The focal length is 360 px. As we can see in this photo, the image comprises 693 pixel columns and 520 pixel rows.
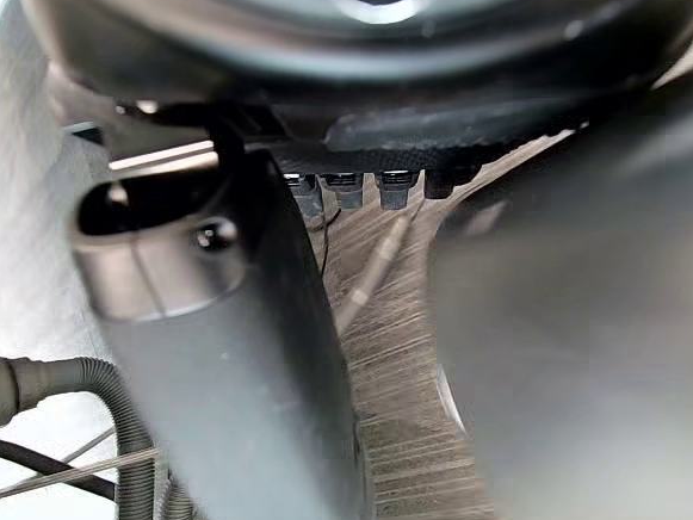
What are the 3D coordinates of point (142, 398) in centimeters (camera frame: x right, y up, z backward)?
(-3.1, -2.1, -5.6)

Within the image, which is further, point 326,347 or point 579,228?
point 579,228

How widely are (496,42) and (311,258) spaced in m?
0.047

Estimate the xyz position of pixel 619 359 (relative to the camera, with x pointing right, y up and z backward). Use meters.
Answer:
(0.071, -0.026, -0.090)

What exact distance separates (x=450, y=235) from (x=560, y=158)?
0.139ft

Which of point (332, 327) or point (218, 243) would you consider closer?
point (218, 243)

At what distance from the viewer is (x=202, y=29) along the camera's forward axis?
46mm

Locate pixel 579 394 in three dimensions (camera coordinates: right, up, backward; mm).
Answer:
(65, -37, -96)

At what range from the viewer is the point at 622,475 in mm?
88

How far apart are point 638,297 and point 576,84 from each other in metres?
0.063

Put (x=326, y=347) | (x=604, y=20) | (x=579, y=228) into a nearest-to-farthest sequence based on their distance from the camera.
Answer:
1. (x=604, y=20)
2. (x=326, y=347)
3. (x=579, y=228)

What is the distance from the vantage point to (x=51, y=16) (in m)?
0.047

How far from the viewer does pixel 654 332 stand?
85 mm

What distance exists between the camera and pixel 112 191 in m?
0.057

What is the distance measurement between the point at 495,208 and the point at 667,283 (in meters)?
0.045

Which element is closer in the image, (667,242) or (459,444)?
(667,242)

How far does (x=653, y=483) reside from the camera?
0.275ft

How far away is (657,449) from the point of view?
0.274ft

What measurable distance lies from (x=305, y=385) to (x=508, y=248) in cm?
5.3

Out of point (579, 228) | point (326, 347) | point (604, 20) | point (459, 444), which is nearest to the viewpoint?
point (604, 20)

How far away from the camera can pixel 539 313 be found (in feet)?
0.251

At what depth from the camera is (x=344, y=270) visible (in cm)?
73.0

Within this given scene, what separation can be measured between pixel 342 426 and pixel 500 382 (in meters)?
0.038
